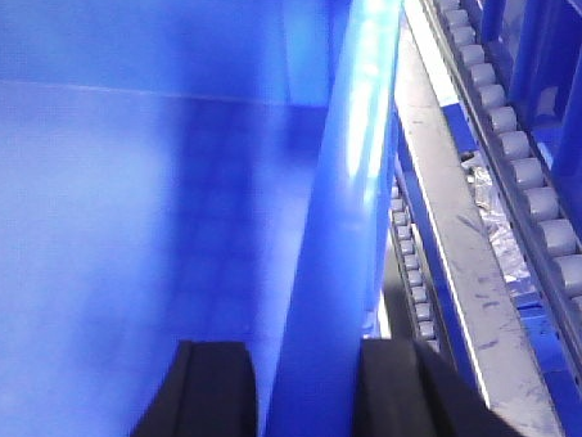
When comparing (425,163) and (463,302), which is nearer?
(463,302)

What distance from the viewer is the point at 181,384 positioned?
0.311 ft

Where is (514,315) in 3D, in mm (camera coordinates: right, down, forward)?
(146, 63, 416)

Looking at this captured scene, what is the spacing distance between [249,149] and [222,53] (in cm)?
5.6

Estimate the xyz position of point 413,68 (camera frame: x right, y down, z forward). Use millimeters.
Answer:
(123, -152, 639)

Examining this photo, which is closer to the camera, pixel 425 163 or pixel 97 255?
pixel 97 255

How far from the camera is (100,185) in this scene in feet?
1.161

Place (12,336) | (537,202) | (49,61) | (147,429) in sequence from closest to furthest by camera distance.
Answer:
1. (147,429)
2. (12,336)
3. (49,61)
4. (537,202)

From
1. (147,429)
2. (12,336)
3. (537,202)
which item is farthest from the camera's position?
(537,202)

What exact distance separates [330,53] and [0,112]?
0.204m

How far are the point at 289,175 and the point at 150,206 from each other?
78mm

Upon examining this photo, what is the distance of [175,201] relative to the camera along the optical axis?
346mm

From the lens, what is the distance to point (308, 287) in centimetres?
12.9

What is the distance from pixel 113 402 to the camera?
0.282 m

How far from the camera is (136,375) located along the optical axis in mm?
289

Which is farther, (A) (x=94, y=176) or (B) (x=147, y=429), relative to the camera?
(A) (x=94, y=176)

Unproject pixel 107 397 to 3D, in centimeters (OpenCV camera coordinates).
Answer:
(-8.1, 7.9, 28.4)

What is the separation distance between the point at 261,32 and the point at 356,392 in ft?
0.888

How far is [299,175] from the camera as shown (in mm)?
358

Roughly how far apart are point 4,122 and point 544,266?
0.369m

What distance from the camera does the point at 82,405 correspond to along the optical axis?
0.281m

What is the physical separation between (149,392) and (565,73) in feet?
1.278

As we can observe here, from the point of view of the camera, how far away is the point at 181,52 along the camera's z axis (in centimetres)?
36.0
